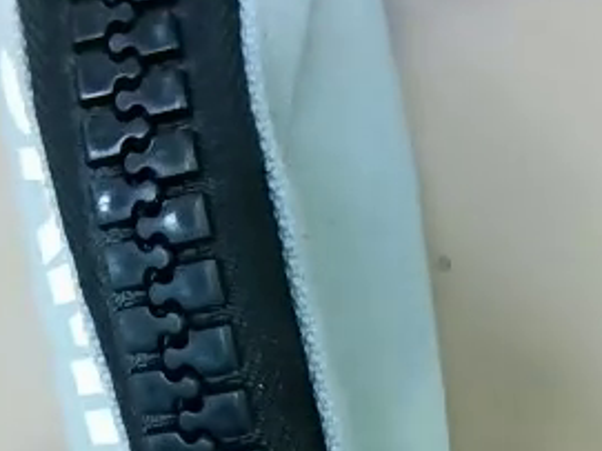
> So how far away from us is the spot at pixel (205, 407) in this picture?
9.5 centimetres.
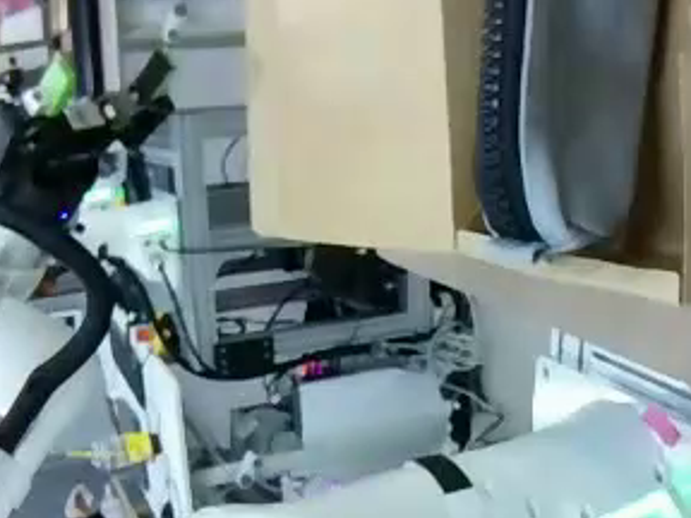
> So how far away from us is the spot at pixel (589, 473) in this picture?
60.9 centimetres.
